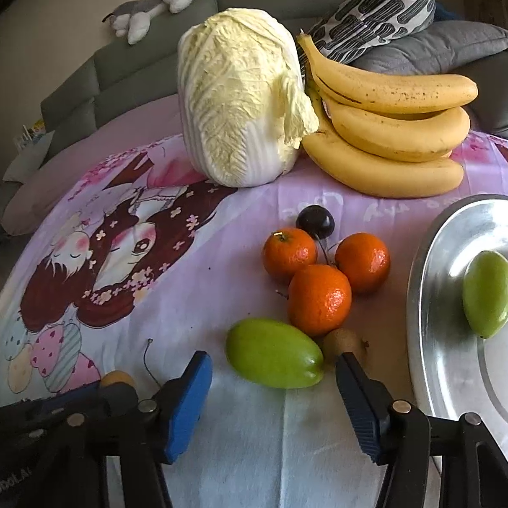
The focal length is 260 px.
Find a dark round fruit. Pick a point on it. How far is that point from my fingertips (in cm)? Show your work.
Where the fingertips would meet: at (273, 358), depth ≈ 12.9 cm
Dark round fruit: at (314, 220), depth ≈ 18.0 cm
Forward = object depth - fingertip depth = 18.0 - 12.9 = 5.1 cm
Right of the fingertips ≈ 3.0 cm
Down from the fingertips ≈ -8.5 cm
Straight-line distance = √(forward² + right² + down²) = √(5.1² + 3.0² + (-8.5)²) = 10.4 cm
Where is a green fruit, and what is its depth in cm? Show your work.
Location: (270, 352)
Opposite edges: (226, 342), (322, 366)
Size in pixels = √((322 - 226)² + (366 - 342)²) = 99 px
True size ≈ 5.2 cm
Depth = focal length · true size / size in pixels = 260 · 5.2 / 99 = 13.7 cm
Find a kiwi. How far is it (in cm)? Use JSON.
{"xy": [340, 341], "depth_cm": 12.8}
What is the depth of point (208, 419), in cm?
13.5
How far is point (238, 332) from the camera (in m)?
0.134
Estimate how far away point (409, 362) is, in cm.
10.3
